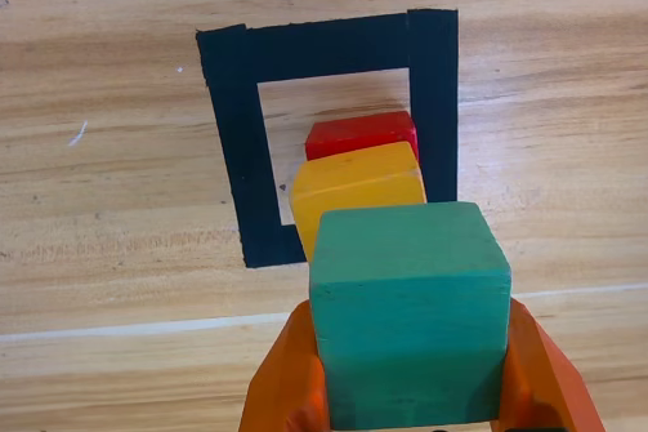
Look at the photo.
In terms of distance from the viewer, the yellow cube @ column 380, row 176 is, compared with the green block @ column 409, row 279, farther.
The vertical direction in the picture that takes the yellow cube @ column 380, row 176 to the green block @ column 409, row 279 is down.
